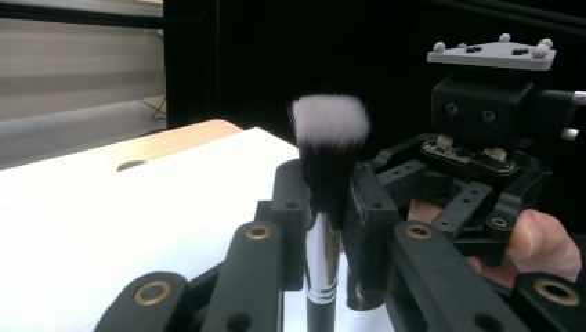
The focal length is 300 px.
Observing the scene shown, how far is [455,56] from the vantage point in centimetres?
14.9

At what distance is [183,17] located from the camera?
1218 mm

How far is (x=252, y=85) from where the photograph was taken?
1357 mm

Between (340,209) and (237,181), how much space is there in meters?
0.357

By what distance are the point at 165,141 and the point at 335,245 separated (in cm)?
49.4

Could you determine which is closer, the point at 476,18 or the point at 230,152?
the point at 230,152

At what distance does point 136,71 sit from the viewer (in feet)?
5.146

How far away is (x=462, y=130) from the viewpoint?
165mm

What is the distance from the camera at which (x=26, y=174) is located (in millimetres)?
375

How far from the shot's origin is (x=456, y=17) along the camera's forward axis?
33.88 inches

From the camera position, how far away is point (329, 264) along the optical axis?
95 mm

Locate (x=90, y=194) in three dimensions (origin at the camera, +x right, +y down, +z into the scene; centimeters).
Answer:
(-23.5, 3.3, 34.5)

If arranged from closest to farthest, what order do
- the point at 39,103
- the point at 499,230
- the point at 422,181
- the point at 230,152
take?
the point at 499,230
the point at 422,181
the point at 230,152
the point at 39,103

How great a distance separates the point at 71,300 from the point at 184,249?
98 mm

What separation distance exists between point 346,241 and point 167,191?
33.8 cm

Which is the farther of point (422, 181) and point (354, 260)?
point (422, 181)

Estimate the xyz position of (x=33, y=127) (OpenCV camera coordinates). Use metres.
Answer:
(-1.267, -0.187, 1.453)

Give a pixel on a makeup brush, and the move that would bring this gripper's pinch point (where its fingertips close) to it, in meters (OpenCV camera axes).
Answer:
[329,139], offset (0.000, -0.014, -0.037)
